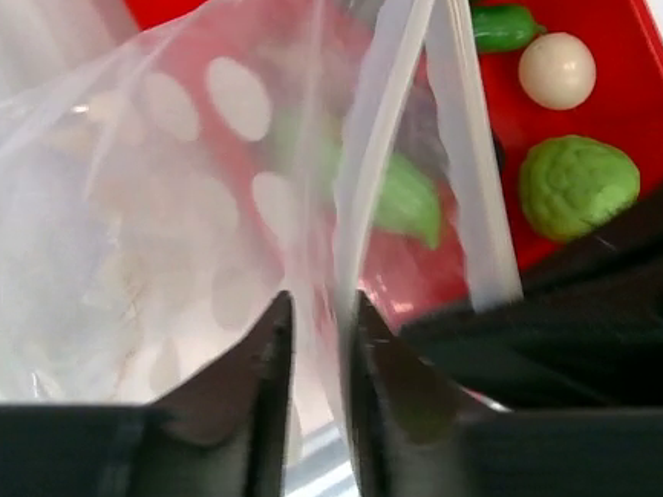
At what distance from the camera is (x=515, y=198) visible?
0.42 metres

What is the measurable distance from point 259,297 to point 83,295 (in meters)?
0.10

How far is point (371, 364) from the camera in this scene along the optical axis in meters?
0.10

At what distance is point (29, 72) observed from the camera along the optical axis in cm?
31.6

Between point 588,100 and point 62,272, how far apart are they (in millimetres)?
369

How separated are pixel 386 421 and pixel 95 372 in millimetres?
285

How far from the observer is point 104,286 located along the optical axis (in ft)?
1.07

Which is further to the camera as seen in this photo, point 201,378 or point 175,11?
point 175,11

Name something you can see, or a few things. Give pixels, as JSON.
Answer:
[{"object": "clear zip-top bag", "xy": [138, 196]}]

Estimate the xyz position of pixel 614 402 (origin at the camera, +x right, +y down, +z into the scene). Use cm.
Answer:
(6.2, 3.4, 13.3)

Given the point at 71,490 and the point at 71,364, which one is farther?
the point at 71,364

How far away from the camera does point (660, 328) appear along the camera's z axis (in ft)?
0.36

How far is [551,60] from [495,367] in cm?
32.1

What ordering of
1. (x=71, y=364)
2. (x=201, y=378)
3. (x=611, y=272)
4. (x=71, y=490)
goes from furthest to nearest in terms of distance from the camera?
(x=71, y=364)
(x=611, y=272)
(x=201, y=378)
(x=71, y=490)

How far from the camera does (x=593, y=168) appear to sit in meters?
0.37

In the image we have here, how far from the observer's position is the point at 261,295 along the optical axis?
1.135 feet

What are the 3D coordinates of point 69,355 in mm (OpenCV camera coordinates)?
(-140, 57, 320)

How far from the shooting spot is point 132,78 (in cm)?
32.8
